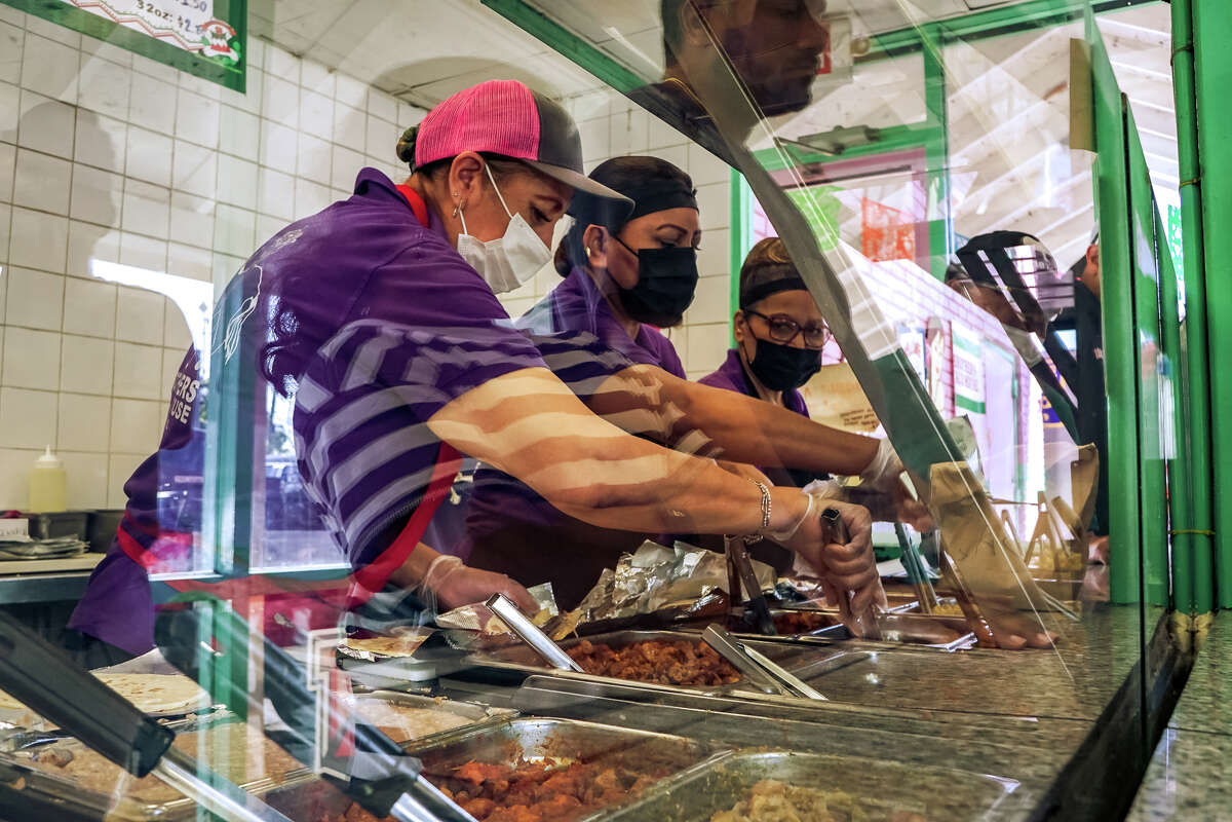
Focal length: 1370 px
How far back from the lens is the black headband seen at (641, 203)? Measure in centimetres. Answer in a sentence.
Answer: The picture puts the black headband seen at (641, 203) at a depth of 184 cm.
At what distance from the camera does the white face mask seen at (504, 251) appear? Measure in centimetres. Answer in a sentence.
Answer: The distance from the camera to the white face mask seen at (504, 251) is 153 cm.
Find the depth of the spot at pixel (209, 177). Measure in centimetres. Answer in a sentence.
Answer: From the viewpoint of this photo, the spot at pixel (209, 177) is 109 cm away.
I'm trying to figure out if the spot at pixel (61, 683) or the spot at pixel (533, 226) is closer to the camera. Which? Answer in a sentence.
Answer: Comparing how far the spot at pixel (61, 683) and the spot at pixel (533, 226) are from the camera, the nearer is the spot at pixel (61, 683).
Tell me how far into the scene the spot at pixel (82, 208) sits, measured from the camera. Measure in centimetres. Answer in a sentence.
Answer: In this image, the depth of the spot at pixel (82, 208) is roughly 104 cm.
Distance from the white face mask seen at (504, 251) to the black headband seen at (641, 203)? Measure in centimetres. Answer in a sentence.
Answer: Measured point to point, the black headband seen at (641, 203) and the white face mask seen at (504, 251) are 36 cm apart.
Between the spot at pixel (209, 177) and the spot at pixel (533, 226), what's the distance? Measure in centimetres. Answer in a sentence.
Answer: Between the spot at pixel (209, 177) and the spot at pixel (533, 226), the distance is 53 cm.
